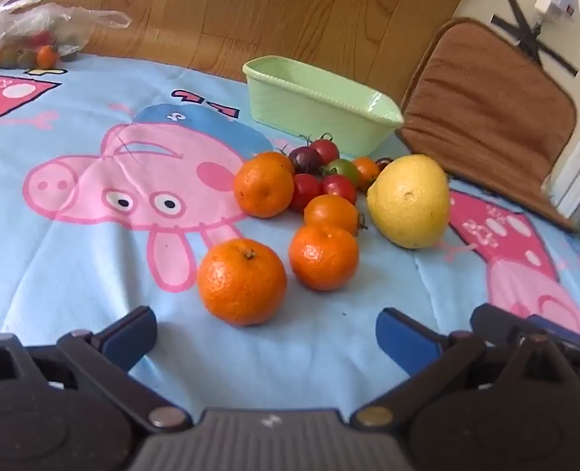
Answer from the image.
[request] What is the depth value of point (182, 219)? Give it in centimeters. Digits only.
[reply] 20.3
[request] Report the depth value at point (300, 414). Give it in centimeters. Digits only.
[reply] 6.1
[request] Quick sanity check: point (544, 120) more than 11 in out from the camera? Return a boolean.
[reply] true
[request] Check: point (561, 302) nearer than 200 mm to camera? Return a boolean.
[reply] false
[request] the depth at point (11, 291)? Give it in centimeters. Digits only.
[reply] 12.8
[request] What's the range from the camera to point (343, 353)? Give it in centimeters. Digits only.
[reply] 16.9
